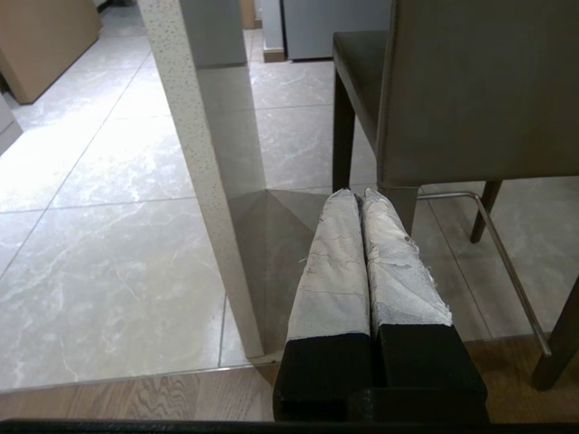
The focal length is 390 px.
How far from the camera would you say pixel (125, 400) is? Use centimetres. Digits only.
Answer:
83.9
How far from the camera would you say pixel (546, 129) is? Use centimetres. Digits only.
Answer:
37.0
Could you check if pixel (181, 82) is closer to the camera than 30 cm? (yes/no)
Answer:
No.
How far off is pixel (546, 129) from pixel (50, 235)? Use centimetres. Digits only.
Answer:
132.4
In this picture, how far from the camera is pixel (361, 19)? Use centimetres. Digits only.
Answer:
202.7
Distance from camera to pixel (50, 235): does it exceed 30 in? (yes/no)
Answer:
Yes.
